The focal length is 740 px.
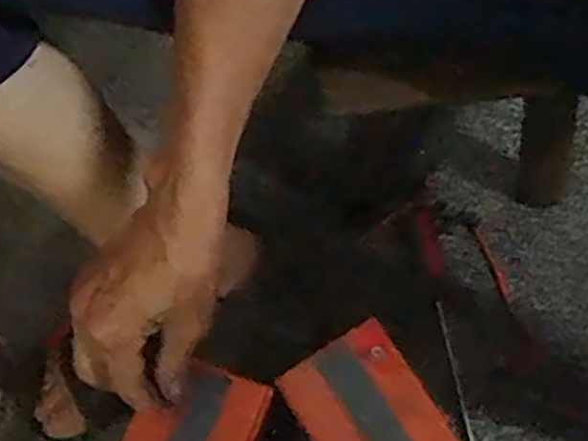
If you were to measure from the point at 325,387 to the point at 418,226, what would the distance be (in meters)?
0.238

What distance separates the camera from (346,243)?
642 millimetres

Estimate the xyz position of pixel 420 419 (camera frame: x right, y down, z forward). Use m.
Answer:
(0.078, 0.123, 0.451)

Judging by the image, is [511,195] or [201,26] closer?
[201,26]

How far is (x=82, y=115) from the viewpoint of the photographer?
1.524ft

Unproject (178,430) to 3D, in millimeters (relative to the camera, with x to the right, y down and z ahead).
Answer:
(-70, 129, 462)

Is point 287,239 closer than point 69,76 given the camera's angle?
No

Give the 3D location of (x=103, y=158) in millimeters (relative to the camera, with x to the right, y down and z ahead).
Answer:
(-119, -38, 483)

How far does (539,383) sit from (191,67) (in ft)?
1.380

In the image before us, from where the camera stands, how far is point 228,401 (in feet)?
1.530

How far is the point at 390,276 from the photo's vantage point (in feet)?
2.115

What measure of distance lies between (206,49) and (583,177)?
0.425 m

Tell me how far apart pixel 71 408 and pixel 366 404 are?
0.863ft

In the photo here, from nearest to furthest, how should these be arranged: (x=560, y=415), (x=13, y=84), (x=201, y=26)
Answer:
(x=201, y=26)
(x=13, y=84)
(x=560, y=415)

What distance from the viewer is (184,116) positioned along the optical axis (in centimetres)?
40.2

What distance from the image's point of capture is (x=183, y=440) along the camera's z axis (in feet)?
1.507

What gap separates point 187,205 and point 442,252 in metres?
0.325

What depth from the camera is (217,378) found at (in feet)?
1.542

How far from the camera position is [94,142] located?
1.563 feet

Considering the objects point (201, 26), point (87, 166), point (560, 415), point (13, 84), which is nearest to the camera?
point (201, 26)

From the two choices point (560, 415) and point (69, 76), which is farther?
point (560, 415)

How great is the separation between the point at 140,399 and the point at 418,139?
13.69 inches

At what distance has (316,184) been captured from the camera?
65.3cm
